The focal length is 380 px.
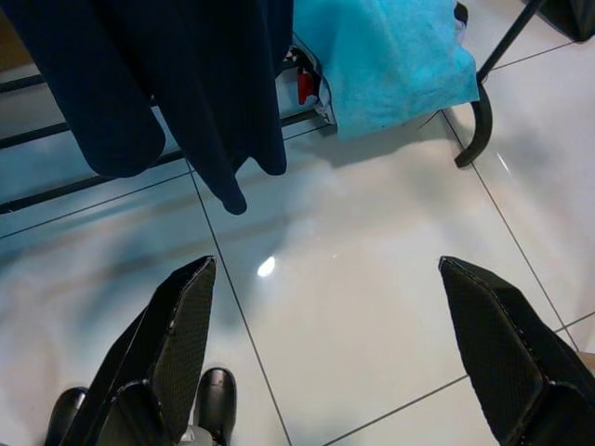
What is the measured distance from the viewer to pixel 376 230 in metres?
0.795

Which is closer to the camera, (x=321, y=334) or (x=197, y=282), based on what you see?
(x=197, y=282)

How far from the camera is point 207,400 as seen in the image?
25.15 inches

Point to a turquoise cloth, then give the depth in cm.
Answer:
(381, 56), 65.7 cm

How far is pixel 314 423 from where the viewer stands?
0.649 meters

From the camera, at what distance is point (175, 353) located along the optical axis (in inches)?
3.08

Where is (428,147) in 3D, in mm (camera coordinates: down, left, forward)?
(-170, -301, 872)

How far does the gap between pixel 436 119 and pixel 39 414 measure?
989 millimetres

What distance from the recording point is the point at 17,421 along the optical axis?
2.000 ft

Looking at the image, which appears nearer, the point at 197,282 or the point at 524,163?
the point at 197,282

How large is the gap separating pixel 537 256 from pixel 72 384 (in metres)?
0.941

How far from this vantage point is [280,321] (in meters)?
0.701

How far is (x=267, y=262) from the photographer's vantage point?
2.434 ft

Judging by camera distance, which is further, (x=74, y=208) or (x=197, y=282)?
(x=74, y=208)

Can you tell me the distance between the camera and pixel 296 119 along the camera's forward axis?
0.852m

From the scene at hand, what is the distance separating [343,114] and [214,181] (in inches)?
13.84

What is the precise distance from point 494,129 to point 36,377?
1.078m

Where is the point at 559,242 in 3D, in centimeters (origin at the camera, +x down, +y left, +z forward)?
(5.1, -57.1, 81.8)

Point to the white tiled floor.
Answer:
[372,280]
